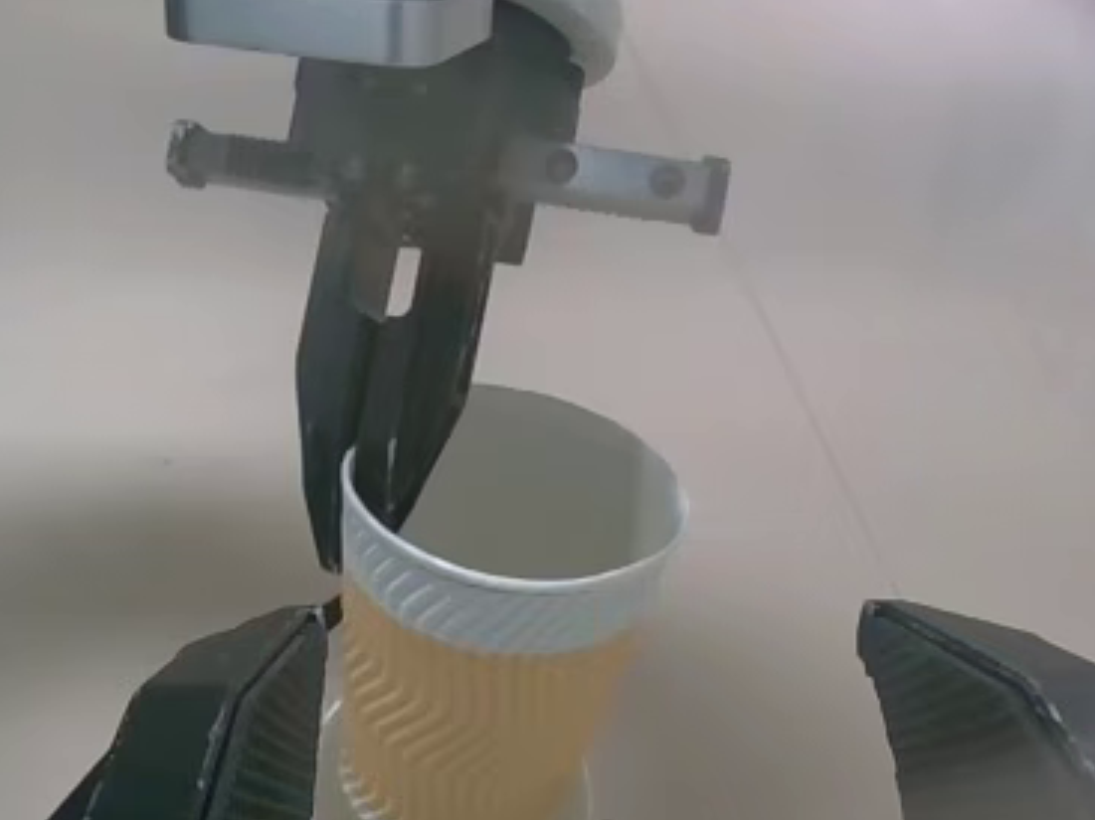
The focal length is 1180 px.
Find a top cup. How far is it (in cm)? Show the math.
Position in the image: (493, 615)
Endpoints: (347, 615), (642, 615)
Apparent span = 642 - 347 = 295 px
Actual span ~ 5.8 cm
Distance = focal length * actual span / apparent span = 1180 * 5.8 / 295 = 23.2 cm
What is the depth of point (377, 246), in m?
0.22
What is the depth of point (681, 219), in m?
0.21
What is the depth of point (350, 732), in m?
0.26
